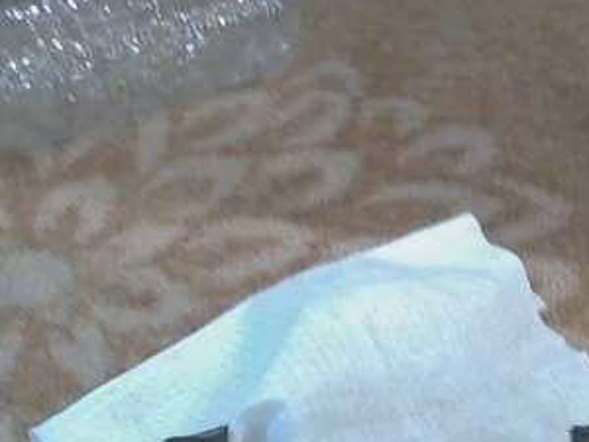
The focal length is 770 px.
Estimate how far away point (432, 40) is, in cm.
46.9
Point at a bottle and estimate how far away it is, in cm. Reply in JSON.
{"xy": [55, 65], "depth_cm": 33.5}
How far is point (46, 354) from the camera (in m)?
0.264
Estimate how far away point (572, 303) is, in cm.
30.5
